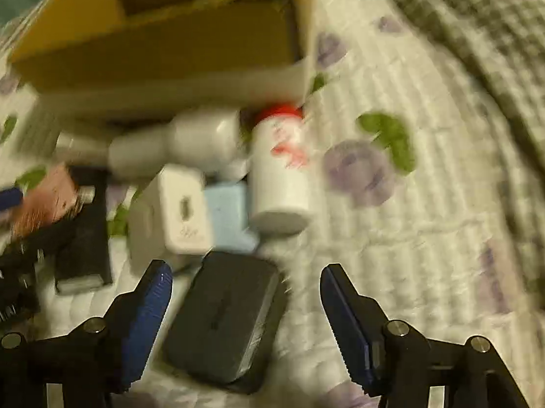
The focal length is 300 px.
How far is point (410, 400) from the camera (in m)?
0.047
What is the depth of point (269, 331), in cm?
12.6
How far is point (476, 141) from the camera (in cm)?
15.4
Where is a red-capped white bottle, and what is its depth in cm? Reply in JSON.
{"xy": [282, 173], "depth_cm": 16.7}
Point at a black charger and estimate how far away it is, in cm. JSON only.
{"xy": [225, 318], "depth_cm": 12.8}
